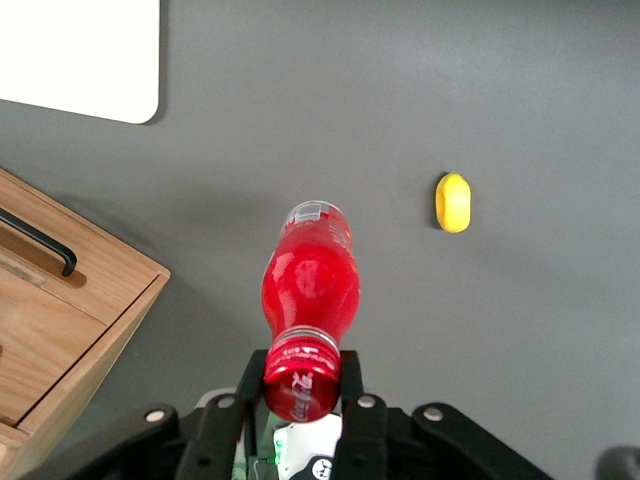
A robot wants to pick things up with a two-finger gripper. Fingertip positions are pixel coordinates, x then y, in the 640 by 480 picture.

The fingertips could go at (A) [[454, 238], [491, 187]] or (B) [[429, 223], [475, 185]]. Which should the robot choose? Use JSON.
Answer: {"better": "B", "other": "slips"}

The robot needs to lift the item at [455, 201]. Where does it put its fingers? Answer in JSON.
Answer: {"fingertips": [[434, 227], [469, 175]]}

